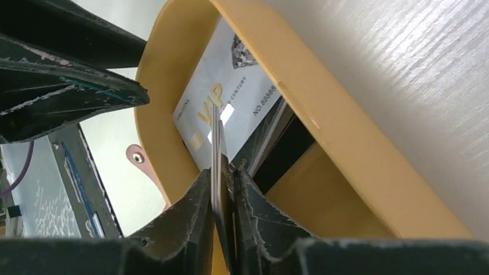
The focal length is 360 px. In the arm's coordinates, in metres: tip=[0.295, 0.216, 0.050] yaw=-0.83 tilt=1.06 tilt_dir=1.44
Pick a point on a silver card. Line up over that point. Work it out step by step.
Silver card: at (230, 93)
Where the gripper would land: (270, 163)
Gap right in the image ≈ -0.023 m
Gap up in the image ≈ 0.033 m
Image right, in the arm's axes = (cos(yaw), sin(yaw)) = (cos(-0.83), sin(-0.83)) = (0.675, -0.738)
Image up, in the arm's axes = (-sin(yaw), cos(yaw)) = (0.738, 0.675)
Move = gap right × image right + gap up × image up = -0.023 × (0.675, -0.738) + 0.033 × (0.738, 0.675) = (0.009, 0.039) m
Target = tip + move = (0.295, 0.216) + (0.009, 0.039) = (0.304, 0.255) m
Length of the move = √(0.009² + 0.039²) = 0.040 m
Lined up before the move (within 0.02 m)? 0.040 ≥ 0.02, so no
